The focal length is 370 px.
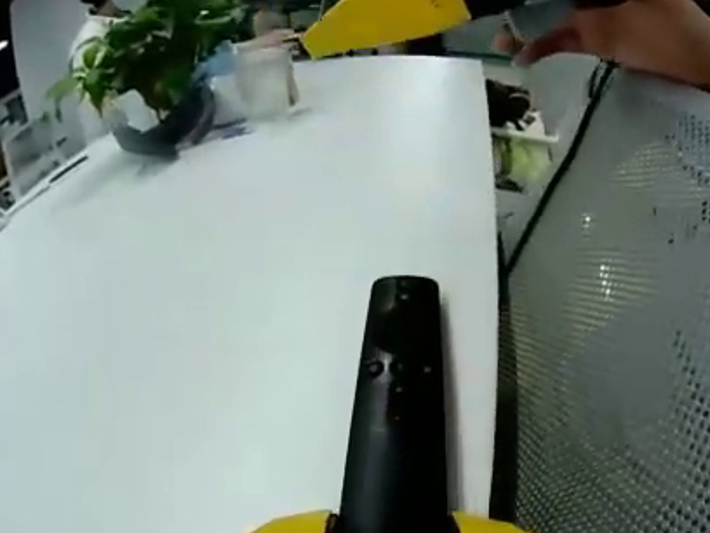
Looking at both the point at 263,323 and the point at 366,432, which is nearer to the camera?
the point at 366,432

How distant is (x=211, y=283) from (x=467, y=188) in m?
0.223

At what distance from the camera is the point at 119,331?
216 millimetres

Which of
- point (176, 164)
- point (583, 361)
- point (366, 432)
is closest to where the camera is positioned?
point (366, 432)

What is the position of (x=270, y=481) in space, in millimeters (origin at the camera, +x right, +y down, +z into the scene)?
(-38, 87, 132)

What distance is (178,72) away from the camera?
19.63 inches

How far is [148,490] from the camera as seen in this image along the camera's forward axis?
129 millimetres

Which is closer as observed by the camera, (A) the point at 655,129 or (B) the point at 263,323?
(A) the point at 655,129

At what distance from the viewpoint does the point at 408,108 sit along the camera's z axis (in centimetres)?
54.6

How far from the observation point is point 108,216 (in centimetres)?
37.4

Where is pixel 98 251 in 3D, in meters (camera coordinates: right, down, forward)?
(-0.263, -0.027, 0.312)

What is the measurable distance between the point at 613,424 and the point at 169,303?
26.4 centimetres

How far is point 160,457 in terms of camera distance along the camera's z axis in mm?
143

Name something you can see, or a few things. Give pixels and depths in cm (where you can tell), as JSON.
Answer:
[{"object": "black remote control", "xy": [395, 431], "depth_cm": 11.3}, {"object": "mesh chair", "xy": [709, 385]}, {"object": "white table", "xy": [134, 385], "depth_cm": 17.8}]

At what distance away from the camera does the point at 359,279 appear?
226 mm

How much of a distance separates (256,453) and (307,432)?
2.5 cm

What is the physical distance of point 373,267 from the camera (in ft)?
0.768

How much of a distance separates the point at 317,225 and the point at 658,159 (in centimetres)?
23.2
